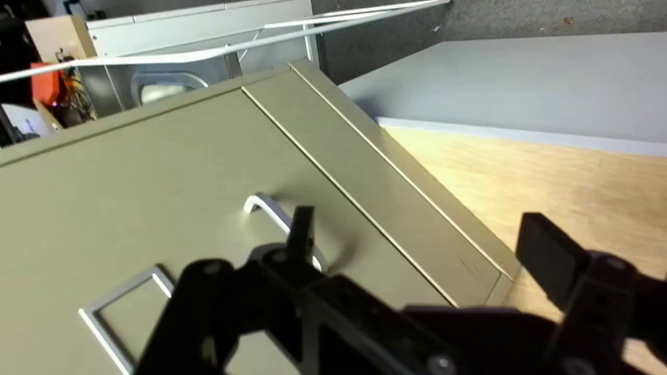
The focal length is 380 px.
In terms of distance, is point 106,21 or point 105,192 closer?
point 105,192

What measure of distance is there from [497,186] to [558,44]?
0.62m

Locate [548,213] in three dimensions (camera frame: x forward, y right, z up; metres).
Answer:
(0.402, 0.223, -0.028)

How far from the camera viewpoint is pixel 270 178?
0.38m

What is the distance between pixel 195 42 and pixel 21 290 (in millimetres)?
1209

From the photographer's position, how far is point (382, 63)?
151.0 cm

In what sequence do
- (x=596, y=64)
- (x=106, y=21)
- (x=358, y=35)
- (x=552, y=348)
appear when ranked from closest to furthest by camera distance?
(x=552, y=348), (x=596, y=64), (x=106, y=21), (x=358, y=35)

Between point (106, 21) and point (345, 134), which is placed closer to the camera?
point (345, 134)

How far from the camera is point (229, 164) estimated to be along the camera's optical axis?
0.37 m

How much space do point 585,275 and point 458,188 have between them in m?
0.36

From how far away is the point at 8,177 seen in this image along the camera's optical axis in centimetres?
28.6

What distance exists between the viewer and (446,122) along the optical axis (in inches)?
18.01

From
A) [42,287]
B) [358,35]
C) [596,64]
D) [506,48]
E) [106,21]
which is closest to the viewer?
[42,287]

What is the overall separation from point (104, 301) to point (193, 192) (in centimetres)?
11.1

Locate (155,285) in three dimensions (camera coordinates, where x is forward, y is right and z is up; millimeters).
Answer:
(280, -132, -72)

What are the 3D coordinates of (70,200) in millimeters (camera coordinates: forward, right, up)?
(293, -203, -10)

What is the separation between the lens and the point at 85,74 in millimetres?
929

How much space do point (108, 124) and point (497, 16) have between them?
1210mm

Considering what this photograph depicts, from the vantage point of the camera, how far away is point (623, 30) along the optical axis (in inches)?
40.85

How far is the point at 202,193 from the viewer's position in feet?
1.11

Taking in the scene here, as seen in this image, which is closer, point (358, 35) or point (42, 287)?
point (42, 287)

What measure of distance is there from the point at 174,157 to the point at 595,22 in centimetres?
120.4

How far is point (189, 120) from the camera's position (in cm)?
38.2
